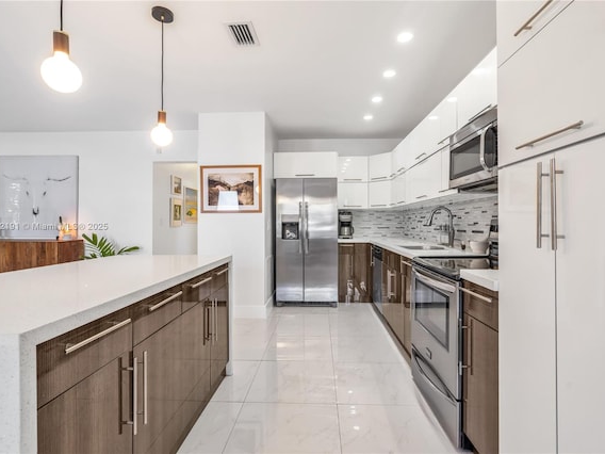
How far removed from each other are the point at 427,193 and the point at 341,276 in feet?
6.79

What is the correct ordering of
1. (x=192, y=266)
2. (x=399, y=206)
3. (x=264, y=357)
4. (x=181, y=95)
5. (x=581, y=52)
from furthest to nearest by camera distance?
(x=399, y=206), (x=181, y=95), (x=264, y=357), (x=192, y=266), (x=581, y=52)

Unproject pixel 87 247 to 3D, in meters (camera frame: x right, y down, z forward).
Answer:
(-3.41, 0.33, 5.00)

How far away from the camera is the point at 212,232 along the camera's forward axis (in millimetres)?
4088

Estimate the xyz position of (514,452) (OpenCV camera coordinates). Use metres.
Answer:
(0.80, 0.85, 1.13)

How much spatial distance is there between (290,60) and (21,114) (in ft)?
13.2

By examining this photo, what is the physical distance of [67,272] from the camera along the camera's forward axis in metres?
1.59

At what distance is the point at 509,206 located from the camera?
1.19 m

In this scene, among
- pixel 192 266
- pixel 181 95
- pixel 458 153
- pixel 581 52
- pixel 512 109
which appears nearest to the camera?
pixel 581 52

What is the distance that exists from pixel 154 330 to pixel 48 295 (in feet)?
1.32

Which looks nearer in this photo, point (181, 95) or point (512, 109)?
point (512, 109)

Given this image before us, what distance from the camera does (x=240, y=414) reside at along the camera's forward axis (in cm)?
193

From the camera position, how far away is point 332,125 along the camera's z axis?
441 cm

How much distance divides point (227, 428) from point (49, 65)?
6.84 feet

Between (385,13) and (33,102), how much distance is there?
427 centimetres

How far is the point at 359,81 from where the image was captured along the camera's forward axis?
10.1ft

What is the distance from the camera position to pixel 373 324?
360 cm

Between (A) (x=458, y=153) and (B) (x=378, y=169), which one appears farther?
(B) (x=378, y=169)

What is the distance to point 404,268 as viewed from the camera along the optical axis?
272cm

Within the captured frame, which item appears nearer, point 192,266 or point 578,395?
point 578,395

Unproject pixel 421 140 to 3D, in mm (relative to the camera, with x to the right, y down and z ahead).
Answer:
(1187, -865, 3023)

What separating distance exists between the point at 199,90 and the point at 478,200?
10.0ft

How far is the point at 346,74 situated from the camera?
2927 millimetres
